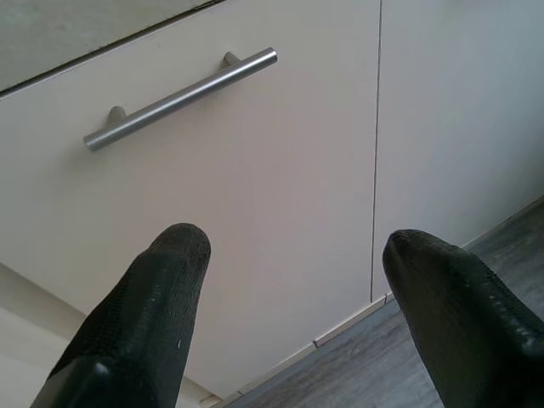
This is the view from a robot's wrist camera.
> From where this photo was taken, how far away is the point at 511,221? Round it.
around 91 centimeters
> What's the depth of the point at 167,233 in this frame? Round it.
around 9 centimeters
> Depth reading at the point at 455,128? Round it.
around 47 centimeters
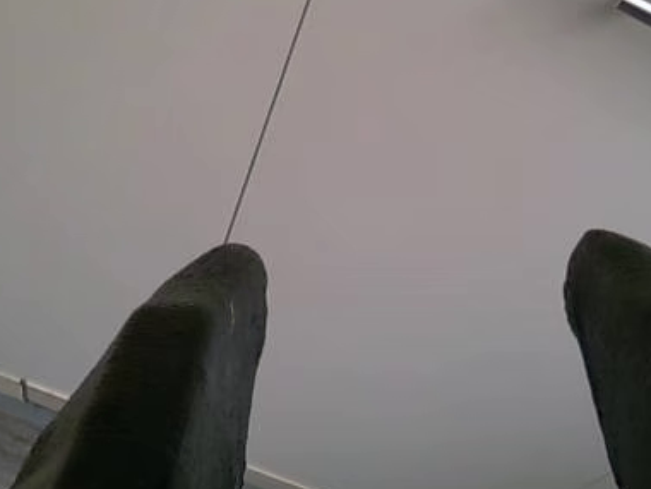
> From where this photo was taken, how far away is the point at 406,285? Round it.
around 49 centimeters
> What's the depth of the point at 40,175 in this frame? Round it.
around 50 centimeters
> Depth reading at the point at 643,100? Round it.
around 33 centimeters
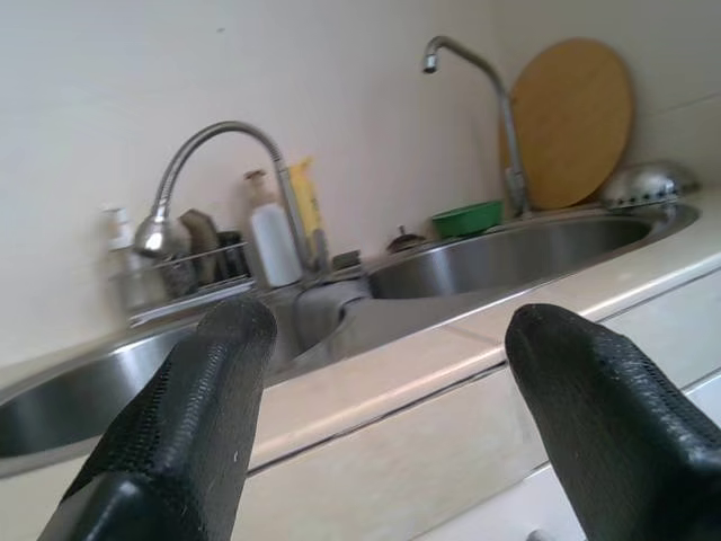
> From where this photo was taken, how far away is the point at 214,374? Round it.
around 7 centimeters
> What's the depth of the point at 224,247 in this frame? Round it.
around 71 centimeters
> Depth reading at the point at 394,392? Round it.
around 25 centimeters
